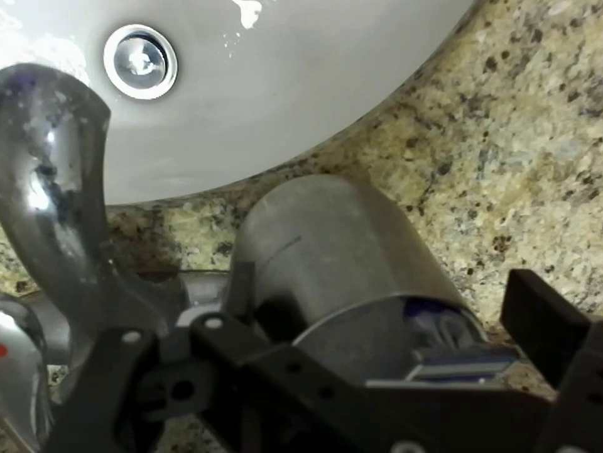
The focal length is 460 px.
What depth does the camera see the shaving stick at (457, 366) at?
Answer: 15.8 cm.
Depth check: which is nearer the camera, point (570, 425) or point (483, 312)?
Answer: Point (570, 425).
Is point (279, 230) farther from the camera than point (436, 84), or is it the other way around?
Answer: Point (436, 84).
